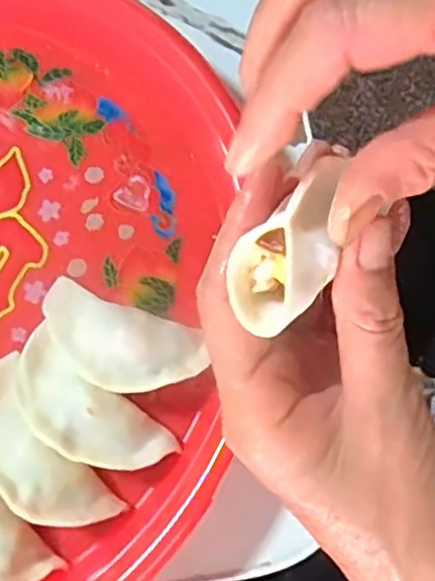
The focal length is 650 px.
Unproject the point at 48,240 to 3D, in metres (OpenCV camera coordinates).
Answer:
(-0.080, -0.024, 0.308)

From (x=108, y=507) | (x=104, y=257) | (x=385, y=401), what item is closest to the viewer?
(x=385, y=401)

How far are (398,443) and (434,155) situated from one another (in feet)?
0.269

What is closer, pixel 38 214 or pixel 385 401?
pixel 385 401

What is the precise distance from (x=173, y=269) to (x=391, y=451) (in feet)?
0.484

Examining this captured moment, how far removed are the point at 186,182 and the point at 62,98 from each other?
0.254 ft

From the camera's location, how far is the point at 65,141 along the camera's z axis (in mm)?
318

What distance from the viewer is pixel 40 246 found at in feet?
1.008

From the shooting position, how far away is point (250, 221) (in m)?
0.196

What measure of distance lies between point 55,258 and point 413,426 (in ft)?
0.601

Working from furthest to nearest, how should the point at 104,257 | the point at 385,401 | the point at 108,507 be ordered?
the point at 104,257 > the point at 108,507 > the point at 385,401

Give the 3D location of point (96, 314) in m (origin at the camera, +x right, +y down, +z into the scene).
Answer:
(-0.053, 0.010, 0.289)

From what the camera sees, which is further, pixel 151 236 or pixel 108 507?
pixel 151 236

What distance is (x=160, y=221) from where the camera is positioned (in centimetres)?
31.1

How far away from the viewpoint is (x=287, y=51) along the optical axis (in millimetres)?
159

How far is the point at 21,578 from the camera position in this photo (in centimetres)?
26.6

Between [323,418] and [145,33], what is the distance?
204 mm

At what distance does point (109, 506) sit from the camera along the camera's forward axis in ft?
0.915

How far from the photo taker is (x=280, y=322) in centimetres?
19.0

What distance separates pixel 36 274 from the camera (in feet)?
1.000

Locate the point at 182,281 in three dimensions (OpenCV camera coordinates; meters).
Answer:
(-0.017, -0.005, 0.307)

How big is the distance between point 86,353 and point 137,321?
25 millimetres

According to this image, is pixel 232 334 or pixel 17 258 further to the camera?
pixel 17 258
